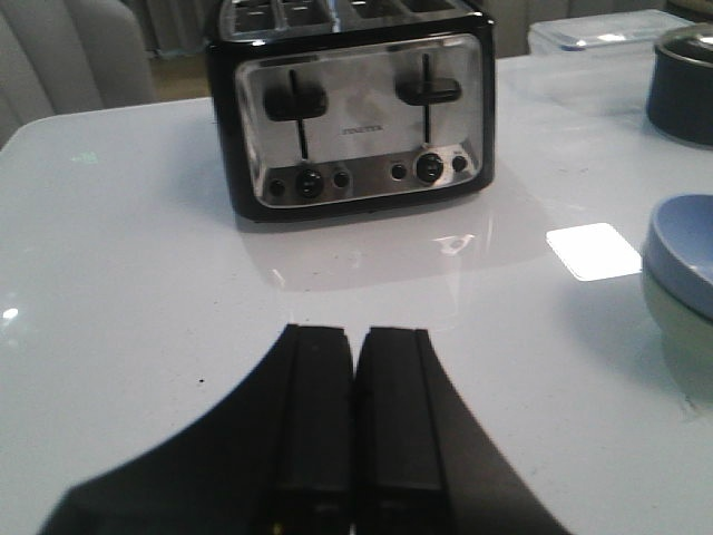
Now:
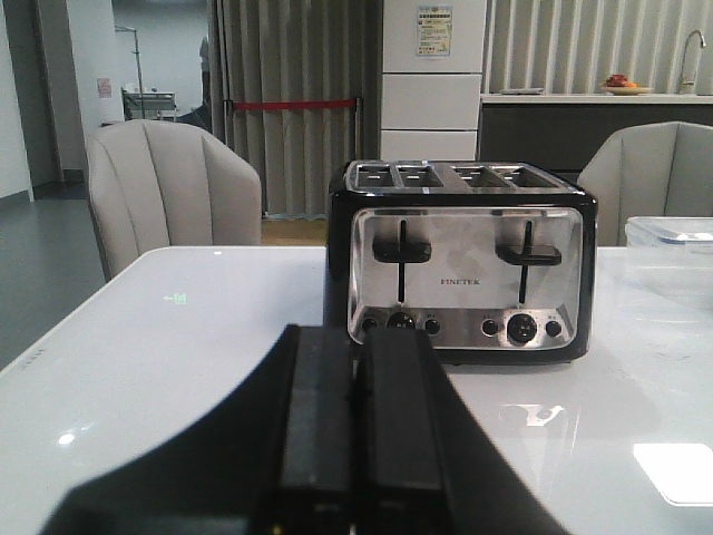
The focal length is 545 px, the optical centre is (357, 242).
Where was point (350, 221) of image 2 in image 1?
[232, 78]
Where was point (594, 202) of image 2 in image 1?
[490, 22]
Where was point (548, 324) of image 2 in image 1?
[454, 160]
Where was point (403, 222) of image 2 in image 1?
[292, 72]
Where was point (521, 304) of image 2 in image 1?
[427, 144]
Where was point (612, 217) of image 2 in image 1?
[521, 17]
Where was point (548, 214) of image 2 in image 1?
[445, 44]
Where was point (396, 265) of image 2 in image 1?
[292, 122]
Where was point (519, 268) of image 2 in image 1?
[421, 107]
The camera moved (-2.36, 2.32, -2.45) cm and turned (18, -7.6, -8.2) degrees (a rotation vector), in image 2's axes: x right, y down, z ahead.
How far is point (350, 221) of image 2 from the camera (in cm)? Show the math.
Same point in image 1: (232, 78)
Lens distortion: small
Corrected for the turn = (232, 78) rotated by (-18, 7.6, 8.2) degrees = (322, 245)
Shift in x = 322 - 350 = -28 px
Pixels from centre = 322 - 357 = -35 px
Depth = (focal length * move right - pixels from centre * move ahead) / shift = (545 * (-2.36) - (-35) * (-2.45)) / (-28) = (-1286.2 - 85.75) / (-28) = -1371.95 / (-28) = 49.0 cm
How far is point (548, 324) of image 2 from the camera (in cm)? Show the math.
Same point in image 1: (454, 160)
Lens distortion: small
Corrected for the turn = (454, 160) rotated by (-18, 7.6, 8.2) degrees = (531, 353)
Shift in y = 353 - 324 = 29 px
Pixels from centre = 353 - 242 = 111 px
Depth = (focal length * move down - pixels from centre * move ahead) / shift = (545 * 2.32 - 111 * (-2.45)) / 29 = (1264.4 - (-271.95)) / 29 = 1536.35 / 29 = 53.0 cm
